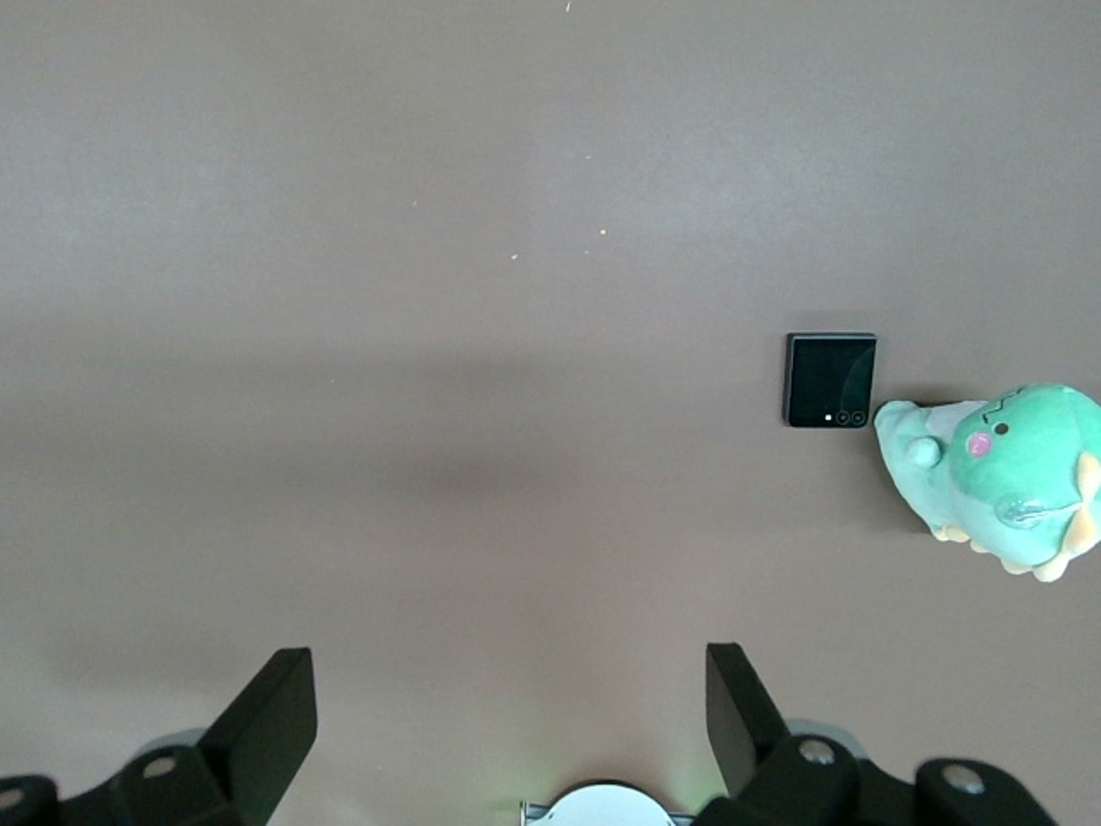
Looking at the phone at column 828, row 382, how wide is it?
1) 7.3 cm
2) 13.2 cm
1) 7.3 cm
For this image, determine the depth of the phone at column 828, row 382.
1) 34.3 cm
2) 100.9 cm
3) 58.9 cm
3) 58.9 cm
